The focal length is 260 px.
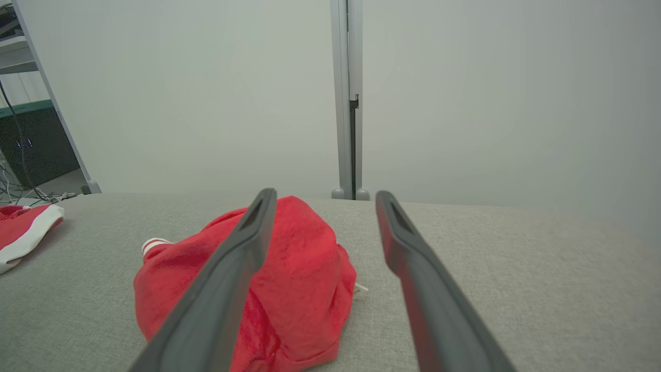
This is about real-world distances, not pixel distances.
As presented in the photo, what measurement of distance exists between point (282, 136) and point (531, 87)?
592 mm

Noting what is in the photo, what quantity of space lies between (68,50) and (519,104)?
1251mm

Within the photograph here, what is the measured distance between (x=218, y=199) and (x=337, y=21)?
458 millimetres

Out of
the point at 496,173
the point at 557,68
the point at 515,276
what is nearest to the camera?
the point at 515,276

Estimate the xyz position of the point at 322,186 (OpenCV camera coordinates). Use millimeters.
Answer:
(-22, 9, 736)

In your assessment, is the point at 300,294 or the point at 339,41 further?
the point at 339,41

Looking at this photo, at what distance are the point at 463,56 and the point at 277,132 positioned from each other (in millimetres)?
479

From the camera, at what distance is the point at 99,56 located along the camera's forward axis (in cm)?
71.0

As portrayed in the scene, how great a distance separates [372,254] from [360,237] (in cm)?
3.5

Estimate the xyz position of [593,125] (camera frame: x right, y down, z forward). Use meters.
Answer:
(0.573, -0.125, 0.523)

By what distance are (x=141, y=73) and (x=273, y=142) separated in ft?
1.42

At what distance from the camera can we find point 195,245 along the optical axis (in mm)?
163

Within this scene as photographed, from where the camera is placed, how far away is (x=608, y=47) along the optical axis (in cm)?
46.1

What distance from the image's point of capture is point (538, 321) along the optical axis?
20.7cm

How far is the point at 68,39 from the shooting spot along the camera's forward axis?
27.78 inches

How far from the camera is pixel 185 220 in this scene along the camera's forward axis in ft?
1.27

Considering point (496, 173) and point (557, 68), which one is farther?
point (496, 173)

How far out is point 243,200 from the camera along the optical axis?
45.9 centimetres

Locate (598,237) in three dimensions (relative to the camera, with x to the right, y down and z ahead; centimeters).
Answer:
(34.3, 7.0, 30.6)

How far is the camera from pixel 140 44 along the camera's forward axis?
670mm

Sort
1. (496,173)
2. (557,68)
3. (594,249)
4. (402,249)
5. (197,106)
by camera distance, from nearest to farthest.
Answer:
(402,249) → (594,249) → (557,68) → (496,173) → (197,106)

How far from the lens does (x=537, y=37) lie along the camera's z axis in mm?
486
